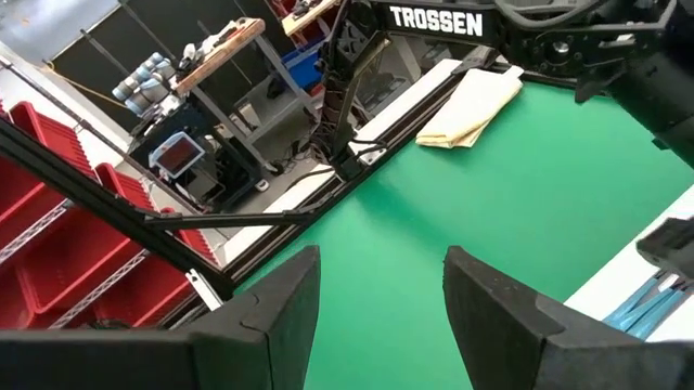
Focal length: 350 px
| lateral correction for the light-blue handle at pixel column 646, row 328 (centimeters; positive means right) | +26.7 |
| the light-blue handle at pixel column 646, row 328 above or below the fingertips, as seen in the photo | below |
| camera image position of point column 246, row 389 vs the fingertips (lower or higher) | lower |
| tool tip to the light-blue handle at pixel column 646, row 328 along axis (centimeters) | 16.4 |
